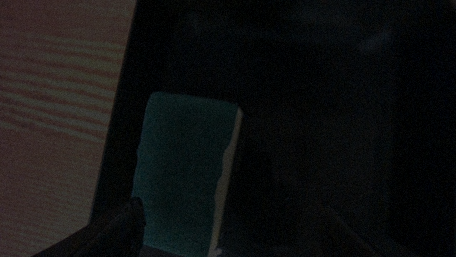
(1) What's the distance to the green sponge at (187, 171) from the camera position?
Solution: The depth is 12.2 cm.
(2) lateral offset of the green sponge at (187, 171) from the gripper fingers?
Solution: About 2.2 cm to the left, I think.
